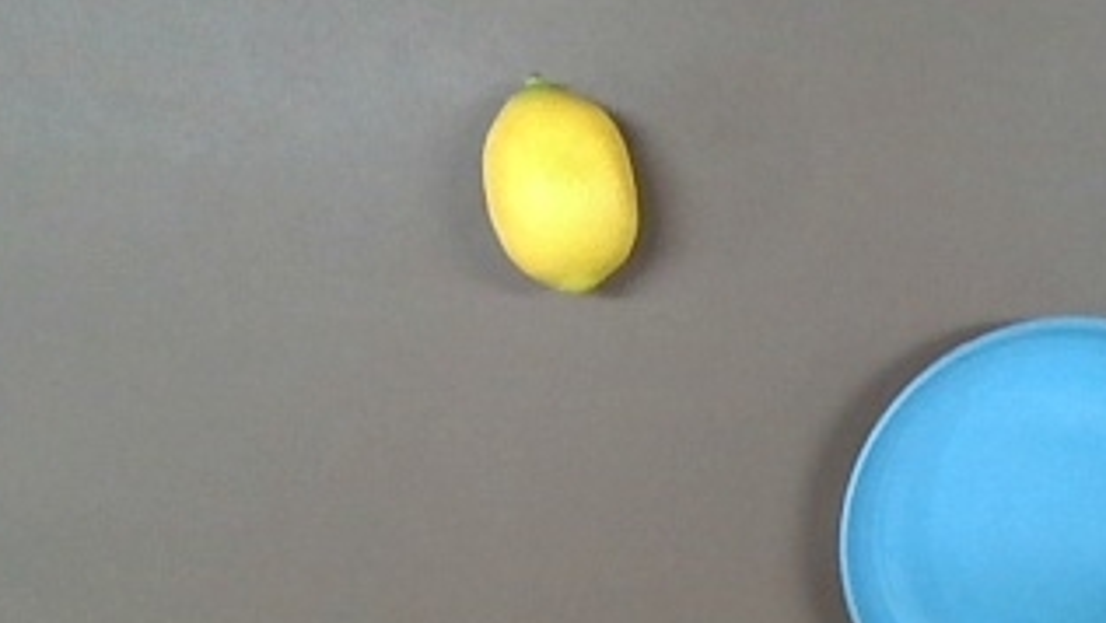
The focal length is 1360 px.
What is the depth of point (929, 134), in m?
0.599
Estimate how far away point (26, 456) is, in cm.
63.2
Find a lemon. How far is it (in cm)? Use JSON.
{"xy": [561, 190], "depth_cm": 54.6}
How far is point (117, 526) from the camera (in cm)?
63.5
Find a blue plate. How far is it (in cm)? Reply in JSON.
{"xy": [1065, 537], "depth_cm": 61.1}
